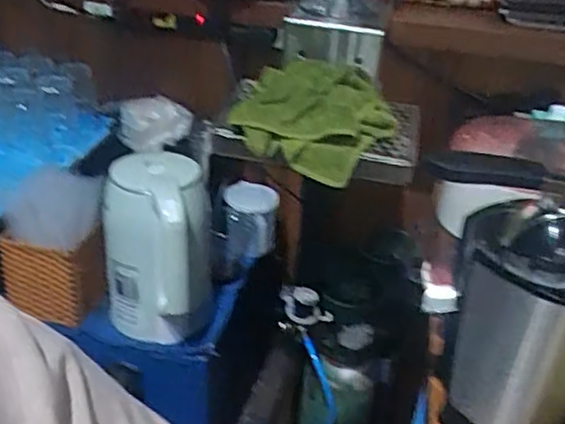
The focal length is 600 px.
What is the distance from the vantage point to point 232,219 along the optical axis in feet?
3.589

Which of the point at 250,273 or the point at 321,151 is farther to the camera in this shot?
the point at 250,273

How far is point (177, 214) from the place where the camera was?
80.5 centimetres

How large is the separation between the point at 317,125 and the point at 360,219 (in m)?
0.397

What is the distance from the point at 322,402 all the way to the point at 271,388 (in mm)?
121

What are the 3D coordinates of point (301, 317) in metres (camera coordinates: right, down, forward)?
(0.032, 0.176, 1.001)

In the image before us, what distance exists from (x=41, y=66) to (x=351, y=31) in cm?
67.6

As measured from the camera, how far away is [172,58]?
118.6 cm

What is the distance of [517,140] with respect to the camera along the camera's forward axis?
717 millimetres

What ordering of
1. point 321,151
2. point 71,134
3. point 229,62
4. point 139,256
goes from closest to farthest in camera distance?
point 321,151, point 139,256, point 229,62, point 71,134

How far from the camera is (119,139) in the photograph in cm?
112.4

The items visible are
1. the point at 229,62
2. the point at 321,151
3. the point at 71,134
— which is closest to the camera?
the point at 321,151

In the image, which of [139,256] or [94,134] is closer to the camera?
[139,256]

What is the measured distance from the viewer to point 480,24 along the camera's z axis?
0.794 meters

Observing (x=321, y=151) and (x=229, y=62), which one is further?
(x=229, y=62)

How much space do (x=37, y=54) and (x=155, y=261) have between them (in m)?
0.551

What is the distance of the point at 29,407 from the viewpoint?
195 mm

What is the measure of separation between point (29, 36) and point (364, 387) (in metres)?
0.895

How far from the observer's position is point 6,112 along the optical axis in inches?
40.43

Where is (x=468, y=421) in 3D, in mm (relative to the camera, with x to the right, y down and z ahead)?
(188, 211, 603)

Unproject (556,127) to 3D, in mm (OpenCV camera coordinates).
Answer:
(341, -105, 741)

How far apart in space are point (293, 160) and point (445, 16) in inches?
14.13

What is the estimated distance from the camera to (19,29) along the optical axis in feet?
3.779
